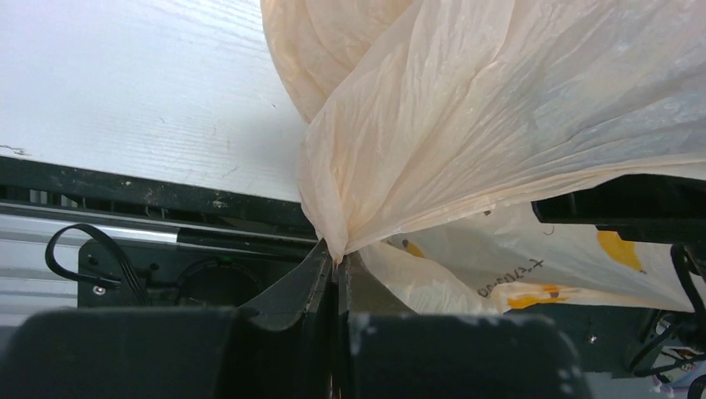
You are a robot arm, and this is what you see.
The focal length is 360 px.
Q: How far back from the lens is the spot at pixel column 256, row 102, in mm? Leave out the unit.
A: 259
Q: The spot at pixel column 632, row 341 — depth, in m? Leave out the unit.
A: 0.45
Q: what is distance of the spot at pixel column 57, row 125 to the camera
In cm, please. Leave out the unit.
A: 24
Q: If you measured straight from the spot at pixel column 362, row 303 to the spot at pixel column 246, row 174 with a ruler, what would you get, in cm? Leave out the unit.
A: 21
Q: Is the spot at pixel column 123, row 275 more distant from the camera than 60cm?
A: No.
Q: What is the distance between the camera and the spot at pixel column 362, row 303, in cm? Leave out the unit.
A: 8
